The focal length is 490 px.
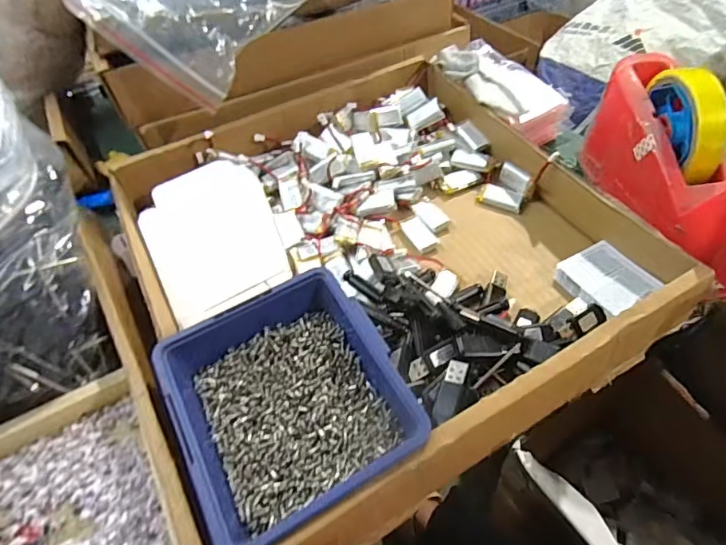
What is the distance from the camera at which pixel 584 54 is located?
1.050 m

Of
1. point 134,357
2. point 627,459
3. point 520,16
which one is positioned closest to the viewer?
point 134,357

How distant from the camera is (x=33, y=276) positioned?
33.5cm

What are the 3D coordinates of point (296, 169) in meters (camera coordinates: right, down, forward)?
(-0.063, -0.100, 0.480)

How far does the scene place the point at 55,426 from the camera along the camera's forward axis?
34.8cm

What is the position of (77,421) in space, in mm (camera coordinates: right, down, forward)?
(-190, 99, 350)

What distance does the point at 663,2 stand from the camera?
1.006m

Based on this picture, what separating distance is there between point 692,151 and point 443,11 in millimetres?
340

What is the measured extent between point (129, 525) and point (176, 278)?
178 mm

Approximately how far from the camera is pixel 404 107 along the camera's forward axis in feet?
1.657

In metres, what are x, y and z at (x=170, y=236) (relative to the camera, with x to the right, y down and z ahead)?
(-0.162, -0.032, 0.435)

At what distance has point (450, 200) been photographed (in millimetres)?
458

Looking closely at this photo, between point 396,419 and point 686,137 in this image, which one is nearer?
point 396,419

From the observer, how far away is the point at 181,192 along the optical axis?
46.0cm

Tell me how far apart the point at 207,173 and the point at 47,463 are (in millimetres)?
261

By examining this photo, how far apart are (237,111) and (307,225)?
180mm

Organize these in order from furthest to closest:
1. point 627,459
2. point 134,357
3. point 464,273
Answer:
point 627,459 > point 464,273 > point 134,357

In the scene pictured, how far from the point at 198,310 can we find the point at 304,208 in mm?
133

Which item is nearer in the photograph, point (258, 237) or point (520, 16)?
point (258, 237)

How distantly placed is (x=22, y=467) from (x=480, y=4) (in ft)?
5.106

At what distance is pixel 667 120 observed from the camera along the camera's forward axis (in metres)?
0.363

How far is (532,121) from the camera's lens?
1.524 ft
